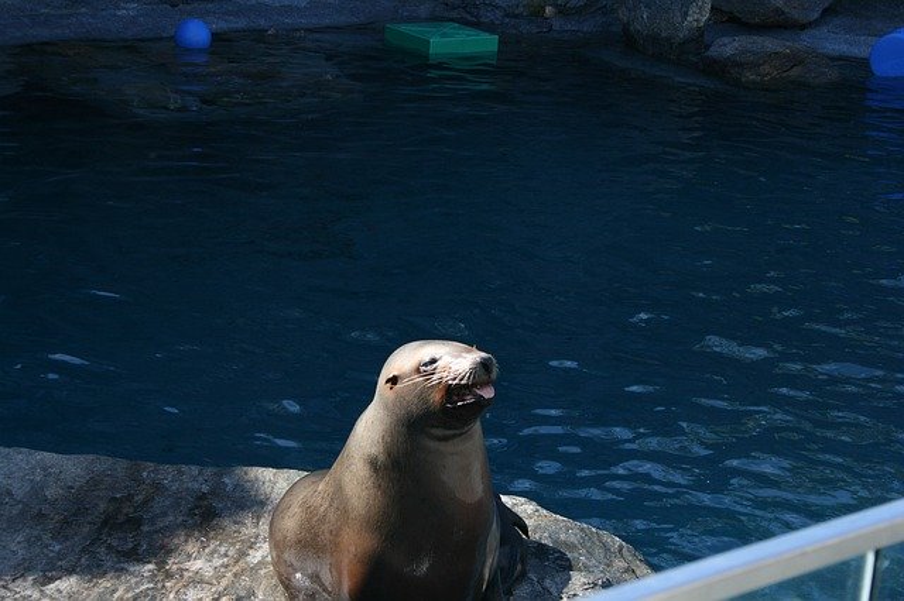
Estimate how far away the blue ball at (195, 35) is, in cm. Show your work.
Endpoints: (174, 35), (211, 35)
True size ≈ 34.4 cm
Size in the image = 211 - 174 = 37 px
Focal length ≈ 1330 px
Depth = focal length * true size / size in the image = 1330 * 34.4 / 37 = 1236.5 cm
